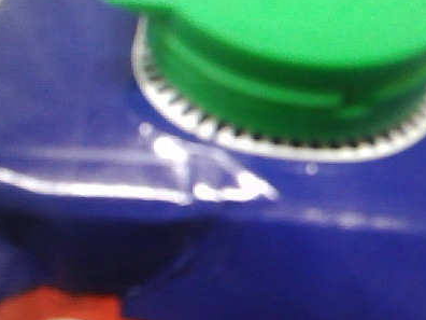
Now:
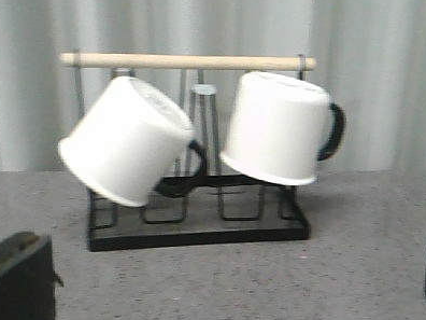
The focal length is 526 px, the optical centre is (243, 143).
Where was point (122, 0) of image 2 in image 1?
out of view
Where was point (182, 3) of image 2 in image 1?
out of view
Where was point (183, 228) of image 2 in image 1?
out of view
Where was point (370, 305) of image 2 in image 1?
hidden
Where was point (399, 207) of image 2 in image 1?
hidden
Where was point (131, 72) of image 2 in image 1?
out of view
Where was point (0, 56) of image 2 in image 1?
out of view
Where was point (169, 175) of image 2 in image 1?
out of view
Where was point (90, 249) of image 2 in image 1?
out of view
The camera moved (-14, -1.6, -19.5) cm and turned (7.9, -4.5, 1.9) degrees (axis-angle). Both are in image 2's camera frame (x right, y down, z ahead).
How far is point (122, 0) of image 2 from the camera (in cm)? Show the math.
Same point in image 1: out of view, so can't triangulate
Estimated depth: about 63.3 cm
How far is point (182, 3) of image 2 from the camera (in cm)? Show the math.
Same point in image 1: out of view, so can't triangulate
Estimated depth: about 62.7 cm
